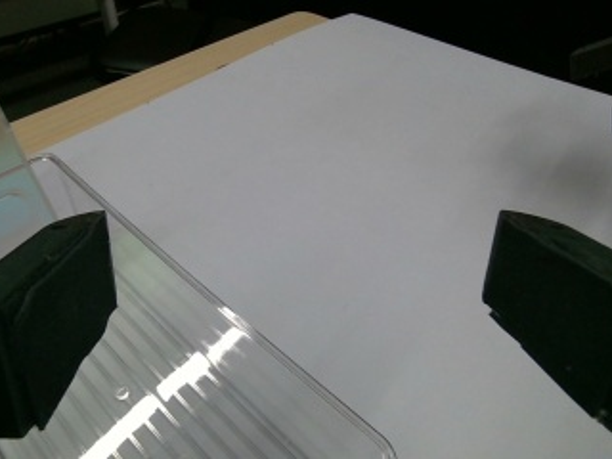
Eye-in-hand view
For this image, determine the depth of the ribbed tray at (184, 373). Roughly is fine. Answer in a sentence.
The camera is separated from the ribbed tray at (184, 373) by 0.23 m.

Would you say point (494, 385) or point (326, 73) is farther from the camera? Answer in a sentence.
Given point (494, 385) and point (326, 73), the farther one from the lens is point (326, 73).

Report the depth value at point (155, 396). Roughly is fine. Answer in a sentence.
Point (155, 396) is at a depth of 0.22 m.

Tell me the distance from the camera to point (37, 161). Roughly is fine. Answer in a sentence.
The estimated depth of point (37, 161) from the camera is 0.24 m.

Q: distance between the ribbed tray at (184, 373) and point (326, 73)? Roughly is fine. Answer in a sentence.
Between the ribbed tray at (184, 373) and point (326, 73), the distance is 0.40 m.

